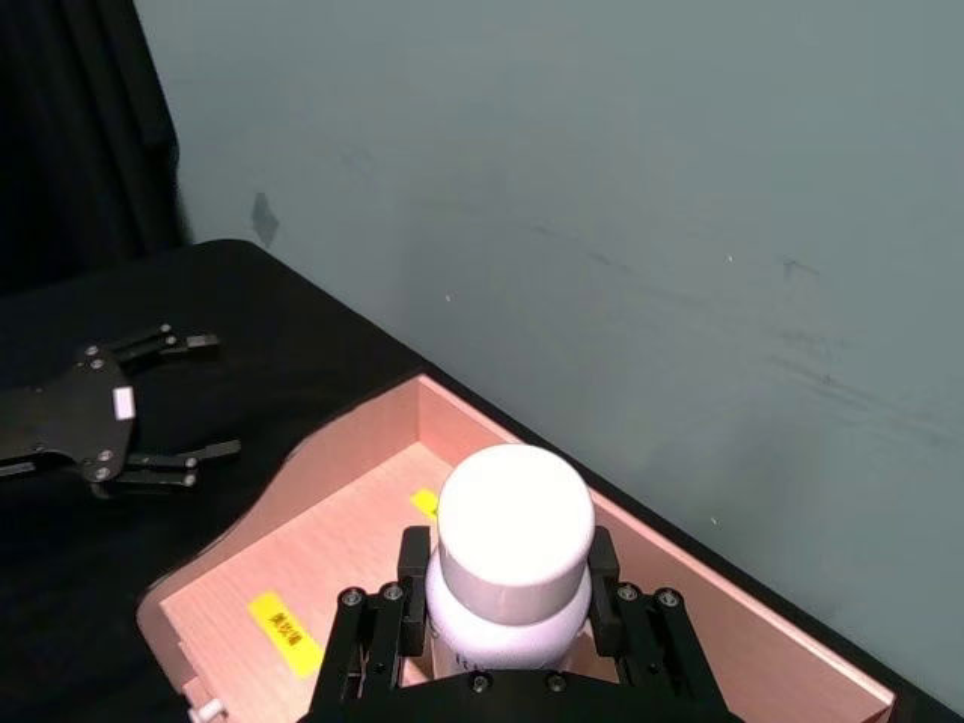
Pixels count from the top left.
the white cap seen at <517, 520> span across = 3.2 cm
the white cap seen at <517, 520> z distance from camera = 12.5 cm
